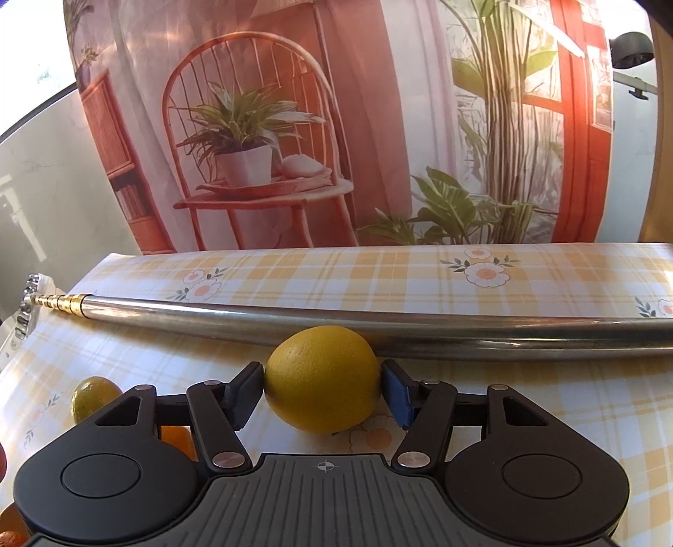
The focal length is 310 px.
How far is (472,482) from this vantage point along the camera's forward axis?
0.048m

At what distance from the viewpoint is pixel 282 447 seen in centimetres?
16.0

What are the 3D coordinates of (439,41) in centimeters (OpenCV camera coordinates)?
(17.9, -38.9, 34.3)

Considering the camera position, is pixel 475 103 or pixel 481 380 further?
pixel 475 103

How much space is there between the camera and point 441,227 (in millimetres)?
563

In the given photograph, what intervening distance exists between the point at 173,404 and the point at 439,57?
1.767ft

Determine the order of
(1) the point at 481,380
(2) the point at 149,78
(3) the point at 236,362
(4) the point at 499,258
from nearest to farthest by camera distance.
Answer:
(1) the point at 481,380 → (3) the point at 236,362 → (4) the point at 499,258 → (2) the point at 149,78

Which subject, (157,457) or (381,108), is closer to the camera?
(157,457)

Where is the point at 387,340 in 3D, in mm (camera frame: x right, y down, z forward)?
(38, 27, 183)

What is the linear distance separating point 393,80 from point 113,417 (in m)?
0.545

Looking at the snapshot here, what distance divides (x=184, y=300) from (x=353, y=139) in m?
0.406

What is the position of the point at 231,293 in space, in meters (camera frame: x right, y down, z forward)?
(-0.088, -0.001, 0.292)

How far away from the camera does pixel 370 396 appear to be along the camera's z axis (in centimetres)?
12.5

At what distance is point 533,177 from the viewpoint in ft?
1.381

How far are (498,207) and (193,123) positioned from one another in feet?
2.095

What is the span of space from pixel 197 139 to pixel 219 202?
0.535 feet

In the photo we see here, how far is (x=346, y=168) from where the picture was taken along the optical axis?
557 millimetres

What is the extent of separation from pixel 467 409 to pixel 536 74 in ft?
1.725

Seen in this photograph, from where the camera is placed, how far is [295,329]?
20.4 cm

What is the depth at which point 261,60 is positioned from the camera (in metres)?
0.446

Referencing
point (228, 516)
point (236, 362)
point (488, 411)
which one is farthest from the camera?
point (236, 362)

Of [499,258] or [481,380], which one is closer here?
[481,380]

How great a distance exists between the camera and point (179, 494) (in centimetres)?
4.5
